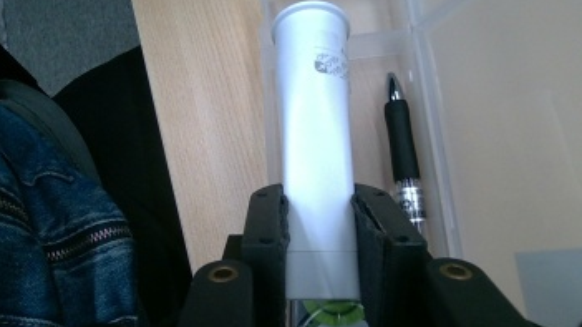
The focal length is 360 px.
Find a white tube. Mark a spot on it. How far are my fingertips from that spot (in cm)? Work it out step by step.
Where the fingertips would meet: pixel (314, 215), depth: about 11.2 cm
White tube: pixel (309, 27), depth: about 10.9 cm
Ahead = object depth - fingertip depth = 10.9 - 11.2 = -0.3 cm
Right of the fingertips: about -0.2 cm
Down from the fingertips: about -5.7 cm
Straight-line distance = sqrt(ahead^2 + right^2 + down^2) = sqrt((-0.3)^2 + (-0.2)^2 + (-5.7)^2) = 5.7 cm
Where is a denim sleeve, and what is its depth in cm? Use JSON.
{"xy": [37, 261], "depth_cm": 16.9}
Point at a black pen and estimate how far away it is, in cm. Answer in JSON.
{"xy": [405, 165], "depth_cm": 16.2}
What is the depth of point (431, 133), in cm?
17.4
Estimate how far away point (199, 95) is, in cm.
19.1
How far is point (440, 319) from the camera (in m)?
0.062
